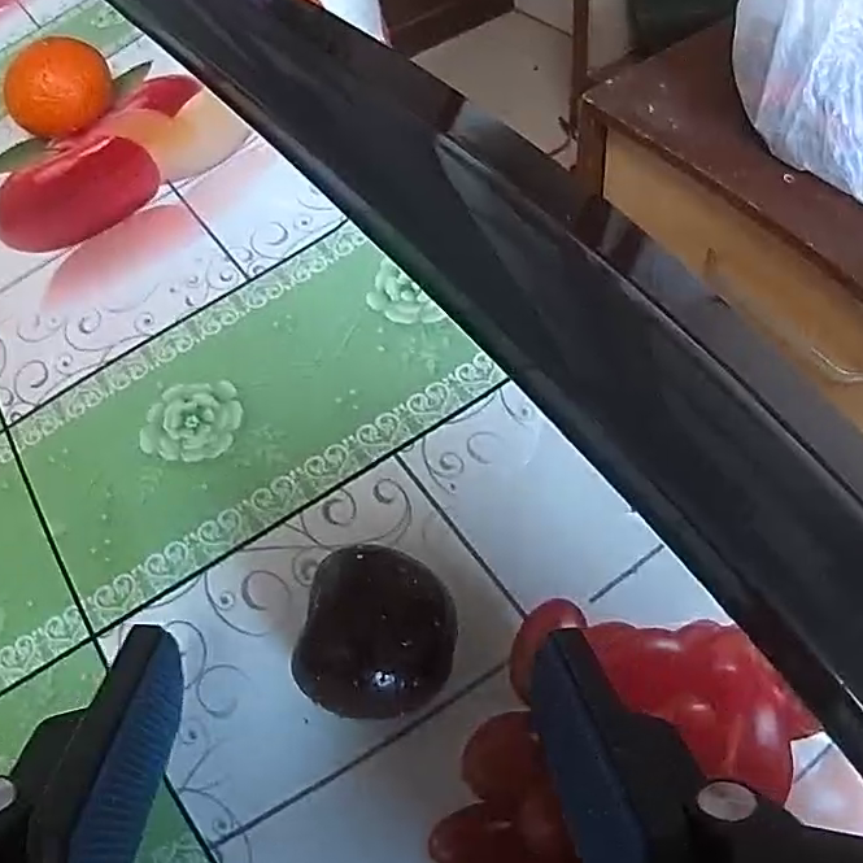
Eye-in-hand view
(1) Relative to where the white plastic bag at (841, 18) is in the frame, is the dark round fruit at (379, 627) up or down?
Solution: down
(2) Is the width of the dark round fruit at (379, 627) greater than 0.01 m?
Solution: Yes
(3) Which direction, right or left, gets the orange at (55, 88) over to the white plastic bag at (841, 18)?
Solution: right
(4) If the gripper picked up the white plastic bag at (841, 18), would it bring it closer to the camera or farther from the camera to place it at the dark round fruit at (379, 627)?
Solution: closer
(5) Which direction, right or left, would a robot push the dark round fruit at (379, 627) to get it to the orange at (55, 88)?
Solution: left
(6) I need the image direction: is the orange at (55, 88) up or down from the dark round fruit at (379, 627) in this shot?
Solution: up
